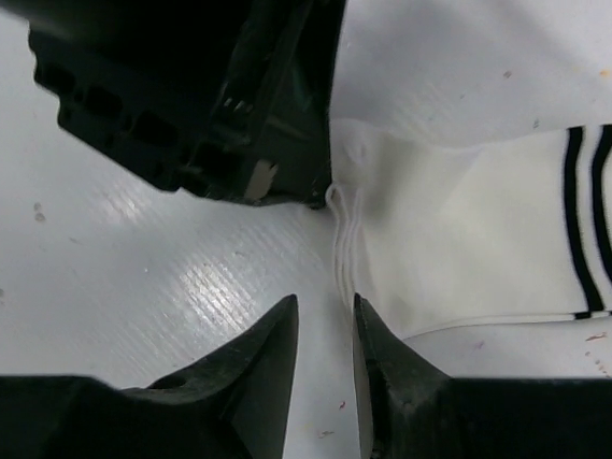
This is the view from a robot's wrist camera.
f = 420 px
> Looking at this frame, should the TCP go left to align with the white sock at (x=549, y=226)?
No.
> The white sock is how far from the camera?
About 0.181 meters.
